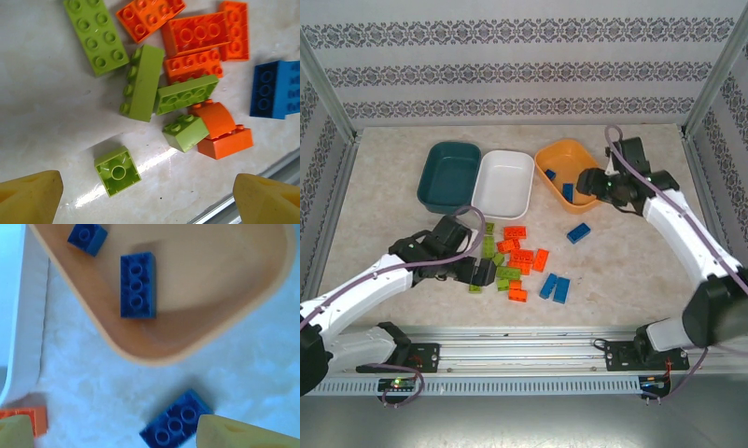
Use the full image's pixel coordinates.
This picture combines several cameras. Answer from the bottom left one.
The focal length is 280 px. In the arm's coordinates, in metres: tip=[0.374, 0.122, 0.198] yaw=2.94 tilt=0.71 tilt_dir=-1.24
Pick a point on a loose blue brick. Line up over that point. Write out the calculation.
Loose blue brick: at (175, 424)
Spot straight below the gripper: (188, 389)
Gap right in the picture ~ -0.013 m
Gap up in the picture ~ -0.032 m
Picture right, in the arm's axes = (cos(yaw), sin(yaw)) = (cos(2.94), sin(2.94)) = (-0.980, 0.200)
Picture up, in the arm's axes = (-sin(yaw), cos(yaw)) = (-0.200, -0.980)
Move = gap right * picture right + gap up * picture up = -0.013 * (-0.980, 0.200) + (-0.032) * (-0.200, -0.980) = (0.019, 0.029) m
Goal = tip + move = (0.374, 0.122) + (0.019, 0.029) = (0.393, 0.151) m
Distance to move = sqrt(0.019**2 + 0.029**2) = 0.035 m
Lined up already (within 0.02 m)? 0.035 >= 0.02, so no
